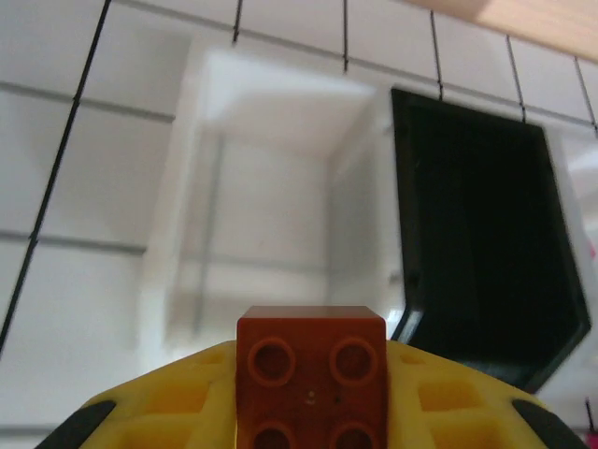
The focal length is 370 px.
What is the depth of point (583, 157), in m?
0.28
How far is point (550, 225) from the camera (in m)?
0.23
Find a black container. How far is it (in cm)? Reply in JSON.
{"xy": [495, 299], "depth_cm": 26.7}
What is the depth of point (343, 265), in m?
0.23
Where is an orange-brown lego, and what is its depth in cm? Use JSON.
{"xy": [312, 378], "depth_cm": 6.6}
